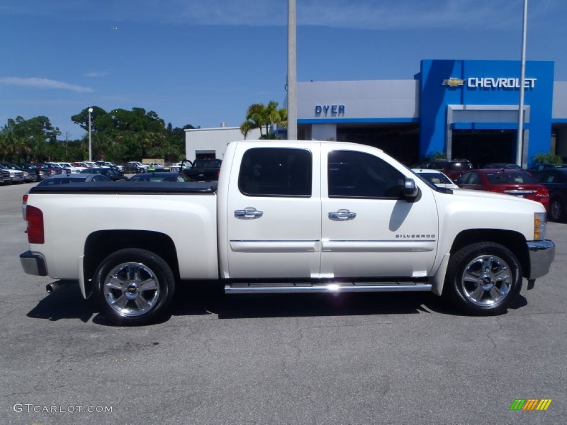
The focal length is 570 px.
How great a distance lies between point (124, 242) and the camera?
21.1ft

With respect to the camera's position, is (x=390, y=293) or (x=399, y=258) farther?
(x=390, y=293)

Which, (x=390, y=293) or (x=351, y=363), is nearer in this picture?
(x=351, y=363)

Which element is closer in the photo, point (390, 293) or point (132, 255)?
point (132, 255)

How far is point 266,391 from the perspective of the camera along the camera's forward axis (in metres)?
4.63

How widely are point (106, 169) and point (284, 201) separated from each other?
29.9 meters

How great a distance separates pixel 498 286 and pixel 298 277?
235cm

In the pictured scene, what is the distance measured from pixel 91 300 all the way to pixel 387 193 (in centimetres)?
406

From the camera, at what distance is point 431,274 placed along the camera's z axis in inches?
256

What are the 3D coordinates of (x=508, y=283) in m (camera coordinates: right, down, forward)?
(2.59, 0.82, 6.55)

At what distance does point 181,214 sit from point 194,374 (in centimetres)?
182

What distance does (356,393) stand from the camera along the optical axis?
4574 mm

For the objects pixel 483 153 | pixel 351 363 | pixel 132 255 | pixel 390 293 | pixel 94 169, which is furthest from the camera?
pixel 483 153

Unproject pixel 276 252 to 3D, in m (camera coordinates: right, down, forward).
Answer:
(-0.08, 0.43, 6.17)

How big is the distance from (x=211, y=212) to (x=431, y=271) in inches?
102

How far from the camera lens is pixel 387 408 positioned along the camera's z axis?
14.2ft

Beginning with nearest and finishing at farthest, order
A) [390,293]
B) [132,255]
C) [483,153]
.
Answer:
[132,255]
[390,293]
[483,153]

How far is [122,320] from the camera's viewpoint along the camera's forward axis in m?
6.21

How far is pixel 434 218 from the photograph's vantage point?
6.34 meters

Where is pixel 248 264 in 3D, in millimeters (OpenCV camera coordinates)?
(-385, 573, 6203)

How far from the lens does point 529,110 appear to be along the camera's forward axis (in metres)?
36.8

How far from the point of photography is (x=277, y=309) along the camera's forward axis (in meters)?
6.97

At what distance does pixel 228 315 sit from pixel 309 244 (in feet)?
4.55
